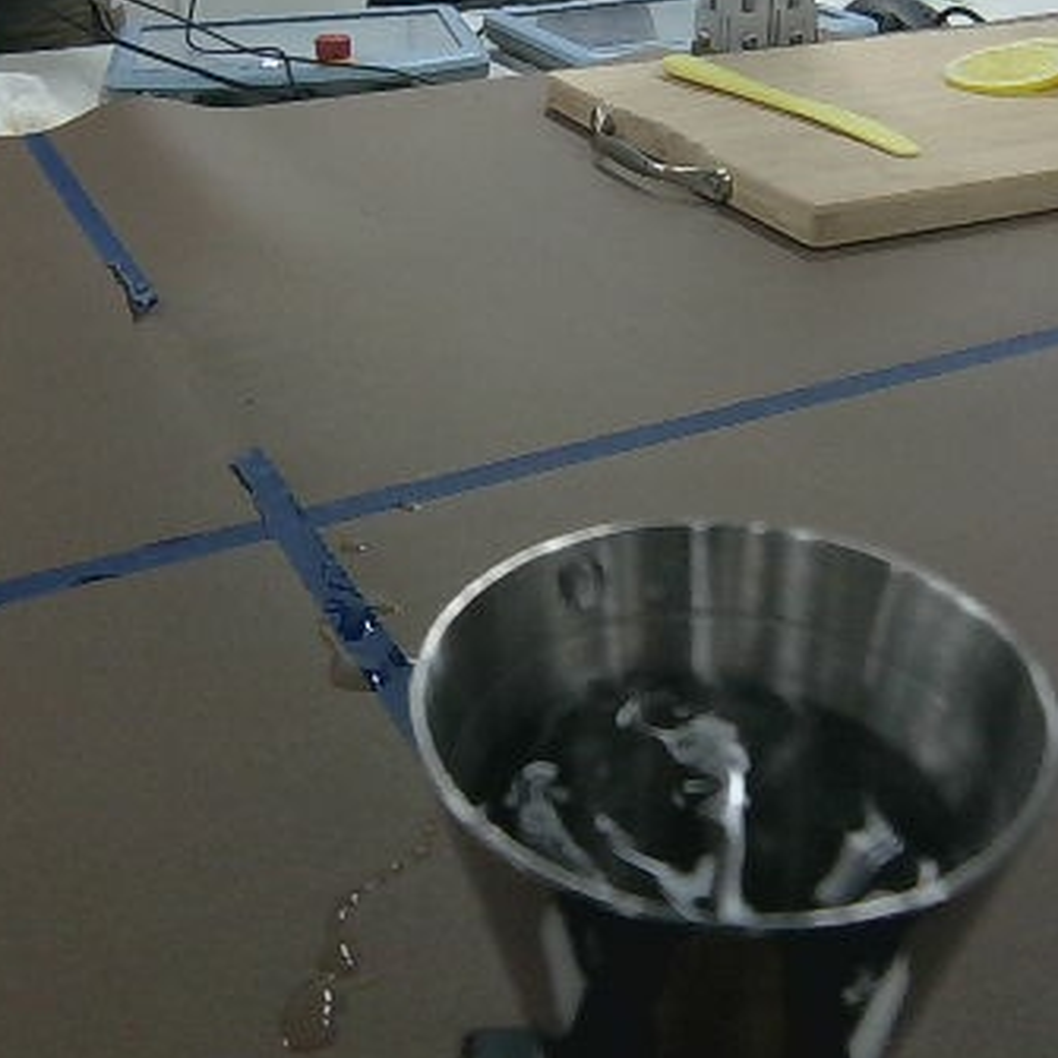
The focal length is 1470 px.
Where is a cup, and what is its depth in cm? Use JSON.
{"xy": [740, 762], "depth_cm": 21.6}
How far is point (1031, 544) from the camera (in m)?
0.35
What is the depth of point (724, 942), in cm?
16.4
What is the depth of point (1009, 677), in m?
0.20
